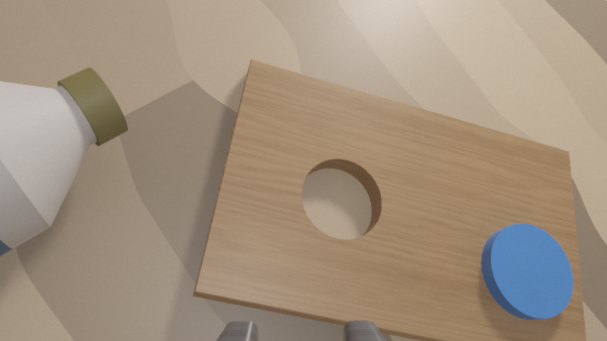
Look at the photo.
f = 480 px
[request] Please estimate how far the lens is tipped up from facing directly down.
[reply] 27 degrees
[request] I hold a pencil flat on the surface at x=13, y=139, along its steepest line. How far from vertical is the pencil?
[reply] 49 degrees
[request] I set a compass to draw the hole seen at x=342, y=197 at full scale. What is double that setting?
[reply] 4cm
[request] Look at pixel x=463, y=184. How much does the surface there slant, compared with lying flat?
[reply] 0 degrees
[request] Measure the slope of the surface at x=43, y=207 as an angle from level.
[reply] 78 degrees
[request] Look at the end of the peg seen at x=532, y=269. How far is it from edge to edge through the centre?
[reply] 5cm
